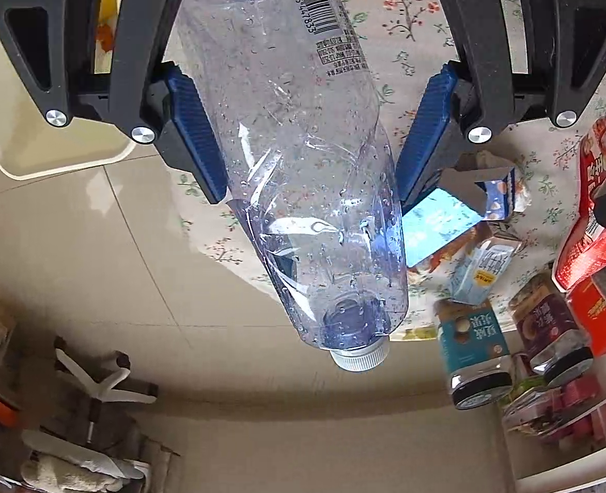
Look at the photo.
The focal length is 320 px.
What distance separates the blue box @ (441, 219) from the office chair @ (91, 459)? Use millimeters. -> ~1219mm
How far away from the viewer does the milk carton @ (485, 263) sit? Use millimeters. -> ~353mm
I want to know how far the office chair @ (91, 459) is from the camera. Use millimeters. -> ~727mm
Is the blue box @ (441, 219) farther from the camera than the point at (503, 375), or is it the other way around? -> the point at (503, 375)
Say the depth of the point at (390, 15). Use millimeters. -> ~194mm
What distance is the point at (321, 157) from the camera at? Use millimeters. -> ~104mm
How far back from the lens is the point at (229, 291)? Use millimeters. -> ~846mm
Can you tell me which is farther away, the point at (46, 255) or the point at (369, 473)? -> the point at (369, 473)
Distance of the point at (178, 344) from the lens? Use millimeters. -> ~1039mm
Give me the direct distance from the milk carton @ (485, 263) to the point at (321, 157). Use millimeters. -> ~337mm
